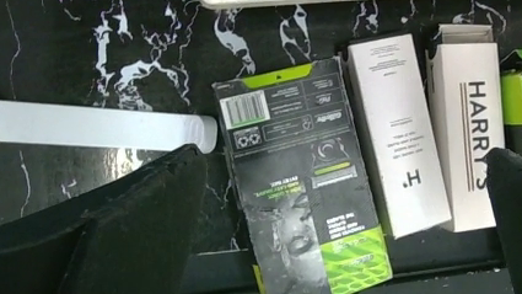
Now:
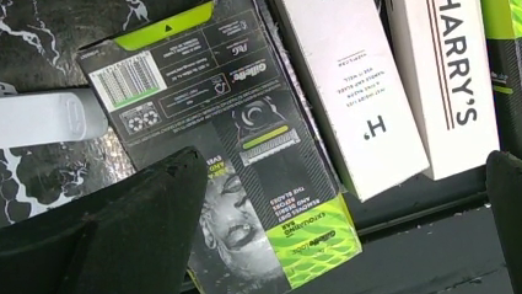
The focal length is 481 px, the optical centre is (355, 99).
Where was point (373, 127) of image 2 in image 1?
[411, 178]
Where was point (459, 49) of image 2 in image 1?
[482, 129]
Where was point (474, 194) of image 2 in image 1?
[485, 262]
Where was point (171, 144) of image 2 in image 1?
[263, 160]
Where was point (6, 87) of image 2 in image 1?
[146, 107]
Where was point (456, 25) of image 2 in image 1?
[481, 109]
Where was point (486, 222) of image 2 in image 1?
[494, 284]
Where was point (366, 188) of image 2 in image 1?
[400, 228]
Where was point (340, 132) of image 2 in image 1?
[385, 178]
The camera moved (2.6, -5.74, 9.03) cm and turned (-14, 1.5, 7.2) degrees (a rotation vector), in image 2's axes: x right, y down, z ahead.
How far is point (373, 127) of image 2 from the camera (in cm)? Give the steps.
Same point in image 1: (411, 178)
Lens distortion: small
With the camera's turn undone = (411, 178) rotated by (14, -1.5, -7.2) degrees = (400, 53)
Disparity in y = 53 - 127 = -74 px
Pixels from centre = 53 - 99 = -46 px
Depth = (focal length * move down - pixels from centre * move ahead) / disparity = (481 * (-5.74) - (-46) * 9.03) / (-74) = (-2760.94 - (-415.38)) / (-74) = -2345.56 / (-74) = 31.7 cm
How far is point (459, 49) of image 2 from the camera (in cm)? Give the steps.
Same point in image 1: (482, 129)
Lens distortion: small
With the camera's turn undone = (482, 129) rotated by (14, -1.5, -7.2) degrees = (466, -5)
Disparity in y = -5 - 49 = -54 px
Pixels from centre = -5 - 99 = -104 px
Depth = (focal length * move down - pixels from centre * move ahead) / disparity = (481 * (-5.74) - (-104) * 9.03) / (-54) = (-2760.94 - (-939.12)) / (-54) = -1821.82 / (-54) = 33.7 cm
